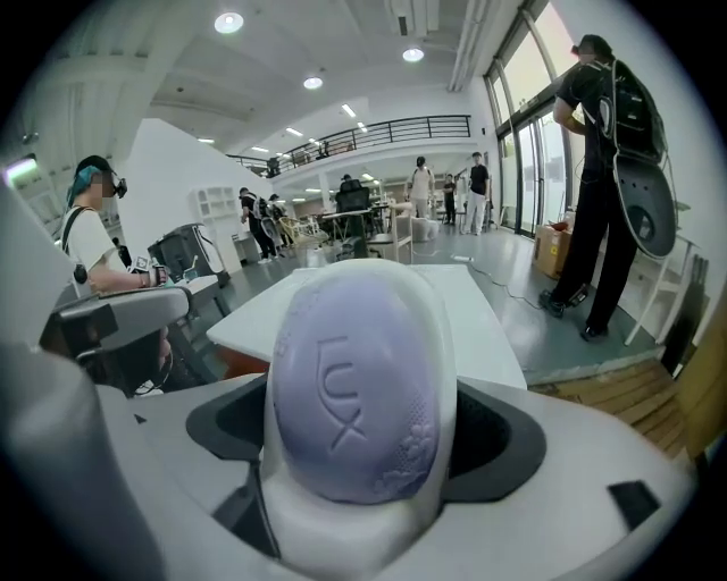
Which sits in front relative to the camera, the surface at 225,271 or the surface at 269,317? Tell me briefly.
That would be the surface at 269,317.

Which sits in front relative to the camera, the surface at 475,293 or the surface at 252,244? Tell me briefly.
That would be the surface at 475,293.

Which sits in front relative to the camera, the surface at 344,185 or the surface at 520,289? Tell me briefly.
That would be the surface at 520,289.

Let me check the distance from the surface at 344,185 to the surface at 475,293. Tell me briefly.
I'd say 8.3 ft.

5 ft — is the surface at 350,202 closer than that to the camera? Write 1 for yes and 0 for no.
0

